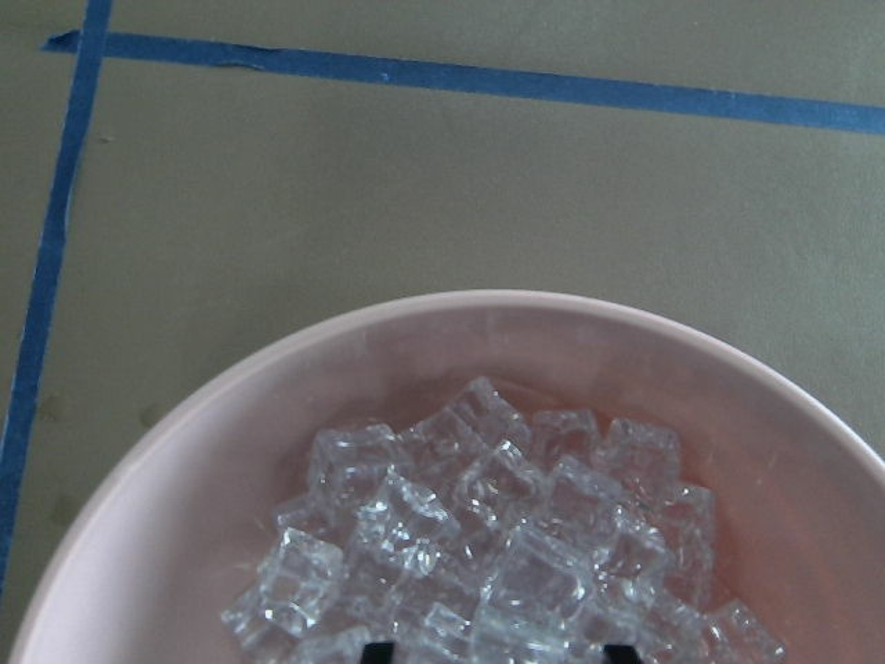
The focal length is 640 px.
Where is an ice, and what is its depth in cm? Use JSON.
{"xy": [302, 573], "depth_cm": 17.9}
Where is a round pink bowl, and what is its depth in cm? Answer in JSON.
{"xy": [173, 533], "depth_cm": 15.7}
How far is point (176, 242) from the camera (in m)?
0.237
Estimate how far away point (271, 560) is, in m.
0.180
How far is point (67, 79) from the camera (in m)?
0.244
